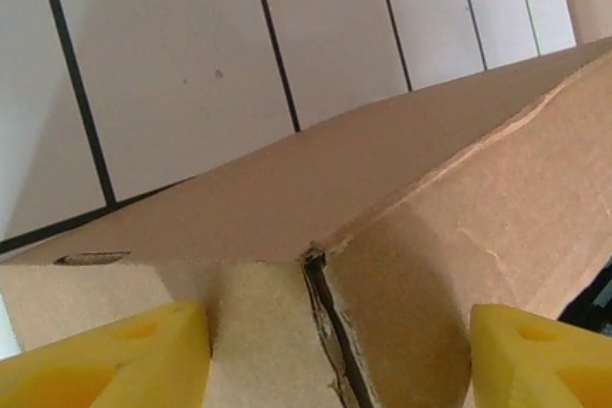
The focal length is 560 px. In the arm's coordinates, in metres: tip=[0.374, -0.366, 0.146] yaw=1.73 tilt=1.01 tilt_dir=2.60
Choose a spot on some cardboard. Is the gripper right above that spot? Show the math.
Cardboard: at (338, 250)
Where the gripper would land: (333, 330)
Gap right in the picture: about -0.014 m
Gap up in the picture: about 0.012 m
Picture right, in the arm's axes = (cos(yaw), sin(yaw)) = (cos(1.73), sin(1.73)) = (-0.159, 0.987)
Picture up, in the arm's axes = (-sin(yaw), cos(yaw)) = (-0.987, -0.159)
Move = gap right * picture right + gap up * picture up = -0.014 * (-0.159, 0.987) + 0.012 * (-0.987, -0.159) = (-0.010, -0.016) m
New position = tip + move = (0.374, -0.366) + (-0.010, -0.016) = (0.364, -0.382) m
Length of the move = sqrt((-0.010)^2 + (-0.016)^2) = 0.019 m
Lined up (within 0.02 m)? 0.019 < 0.02, so yes
